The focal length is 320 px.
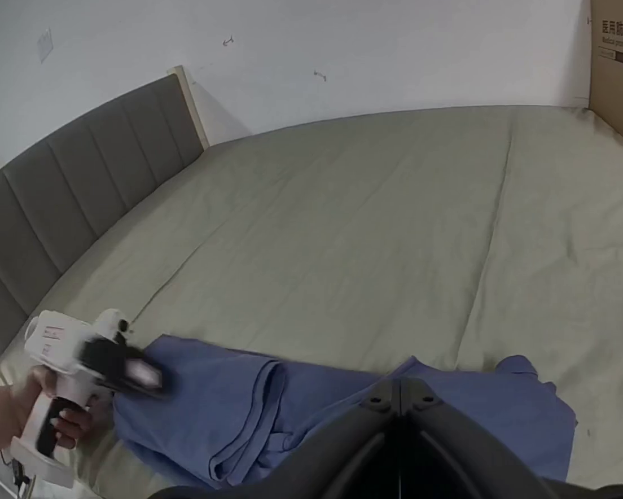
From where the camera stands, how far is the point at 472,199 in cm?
45.6

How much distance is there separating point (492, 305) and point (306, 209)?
372mm

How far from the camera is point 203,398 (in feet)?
1.022

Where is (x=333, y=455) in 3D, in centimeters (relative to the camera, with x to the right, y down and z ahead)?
(0.3, 4.9, 6.7)

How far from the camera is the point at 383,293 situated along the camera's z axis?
0.362 meters

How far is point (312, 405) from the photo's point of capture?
0.274m

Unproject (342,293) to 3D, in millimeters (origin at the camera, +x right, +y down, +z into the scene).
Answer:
(36, 53, 382)

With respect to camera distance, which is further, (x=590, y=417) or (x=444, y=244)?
(x=444, y=244)

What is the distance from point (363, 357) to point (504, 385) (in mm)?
139

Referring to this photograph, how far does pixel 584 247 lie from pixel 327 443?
1.362ft

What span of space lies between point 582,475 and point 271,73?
1314 millimetres

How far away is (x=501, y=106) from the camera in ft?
2.719

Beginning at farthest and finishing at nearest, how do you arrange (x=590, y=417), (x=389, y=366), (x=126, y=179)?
(x=126, y=179) > (x=389, y=366) > (x=590, y=417)

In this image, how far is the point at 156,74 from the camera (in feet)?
4.113

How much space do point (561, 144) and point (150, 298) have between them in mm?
878

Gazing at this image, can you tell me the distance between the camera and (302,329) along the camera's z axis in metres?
0.359

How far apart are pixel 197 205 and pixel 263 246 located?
1.154 ft

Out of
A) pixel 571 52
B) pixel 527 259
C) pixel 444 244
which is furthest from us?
pixel 571 52

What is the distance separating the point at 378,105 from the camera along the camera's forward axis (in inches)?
40.55

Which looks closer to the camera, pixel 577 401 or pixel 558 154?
pixel 577 401

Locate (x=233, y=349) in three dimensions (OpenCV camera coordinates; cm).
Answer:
(-9.6, 11.6, 36.7)

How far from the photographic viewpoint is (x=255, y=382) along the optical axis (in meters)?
0.304

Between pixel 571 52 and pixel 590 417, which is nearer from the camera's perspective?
pixel 590 417
